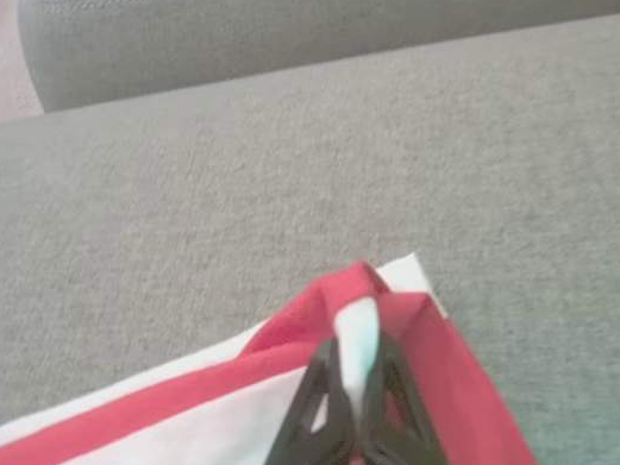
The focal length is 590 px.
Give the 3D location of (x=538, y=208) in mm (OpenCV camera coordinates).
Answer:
(57, -6, 146)

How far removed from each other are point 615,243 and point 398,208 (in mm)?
55

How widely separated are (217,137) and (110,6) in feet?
0.841

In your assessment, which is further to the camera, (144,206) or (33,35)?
(33,35)

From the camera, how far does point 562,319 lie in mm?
124

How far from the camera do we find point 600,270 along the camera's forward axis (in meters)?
0.129

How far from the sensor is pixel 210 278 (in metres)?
0.162

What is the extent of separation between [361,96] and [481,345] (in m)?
0.103

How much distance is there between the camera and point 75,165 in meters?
0.221

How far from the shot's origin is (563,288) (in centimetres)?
12.9

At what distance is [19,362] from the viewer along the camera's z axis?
0.534 feet

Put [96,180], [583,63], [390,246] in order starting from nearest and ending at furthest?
[390,246] < [583,63] < [96,180]

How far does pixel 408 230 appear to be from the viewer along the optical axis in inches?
6.03

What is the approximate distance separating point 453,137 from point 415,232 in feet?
0.121

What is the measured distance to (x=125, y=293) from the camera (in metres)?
0.168

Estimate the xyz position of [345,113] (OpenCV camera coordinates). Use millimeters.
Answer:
(12, -38, 195)

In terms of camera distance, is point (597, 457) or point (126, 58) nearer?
point (597, 457)

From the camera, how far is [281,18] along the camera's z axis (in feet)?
1.270

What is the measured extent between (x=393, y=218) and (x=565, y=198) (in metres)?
0.044

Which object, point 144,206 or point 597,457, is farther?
point 144,206

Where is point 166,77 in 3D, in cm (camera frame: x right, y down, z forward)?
(-9.7, -10.4, 42.4)

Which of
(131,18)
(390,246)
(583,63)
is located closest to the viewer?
(390,246)

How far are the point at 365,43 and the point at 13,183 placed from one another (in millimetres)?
235
